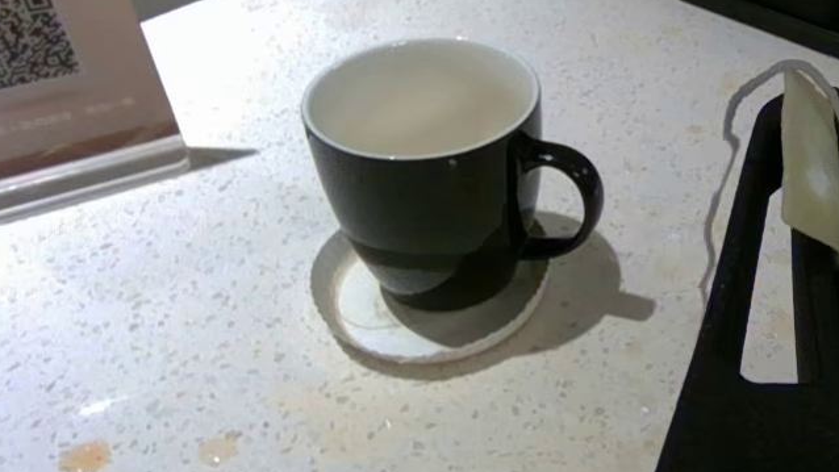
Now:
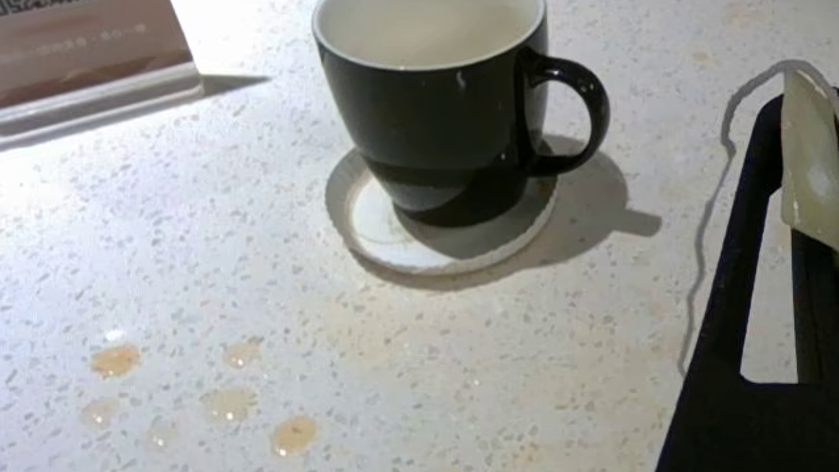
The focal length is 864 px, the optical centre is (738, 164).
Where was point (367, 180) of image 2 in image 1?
[354, 262]
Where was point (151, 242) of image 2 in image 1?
[129, 327]
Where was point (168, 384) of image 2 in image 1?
out of view
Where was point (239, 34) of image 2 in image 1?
[229, 104]
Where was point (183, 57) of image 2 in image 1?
[169, 129]
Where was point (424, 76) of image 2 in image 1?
[414, 163]
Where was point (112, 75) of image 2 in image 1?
[96, 149]
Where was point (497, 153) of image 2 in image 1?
[488, 236]
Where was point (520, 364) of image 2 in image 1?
[507, 461]
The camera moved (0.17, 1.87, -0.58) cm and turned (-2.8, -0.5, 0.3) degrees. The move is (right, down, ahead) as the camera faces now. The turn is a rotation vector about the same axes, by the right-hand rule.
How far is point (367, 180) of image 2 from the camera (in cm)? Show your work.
In image 1: (354, 262)
Lens distortion: small
With the camera's turn undone = (354, 262) rotated by (2.8, 0.5, -0.3) degrees = (365, 221)
Parallax in y = 221 - 180 = 41 px
Pixels from centre = 221 - 164 = 57 px
Depth = (focal length * move down - pixels from centre * move ahead) / parallax = (864 * 1.87 - 57 * (-0.58)) / 41 = (1615.68 - (-33.06)) / 41 = 1648.74 / 41 = 40.2 cm
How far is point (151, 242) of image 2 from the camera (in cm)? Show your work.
In image 1: (129, 327)
Lens distortion: small
With the camera's turn undone = (129, 327) rotated by (2.8, 0.5, -0.3) degrees = (146, 286)
Parallax in y = 286 - 242 = 44 px
Pixels from centre = 286 - 164 = 122 px
Depth = (focal length * move down - pixels from centre * move ahead) / parallax = (864 * 1.87 - 122 * (-0.58)) / 44 = (1615.68 - (-70.76)) / 44 = 1686.44 / 44 = 38.3 cm
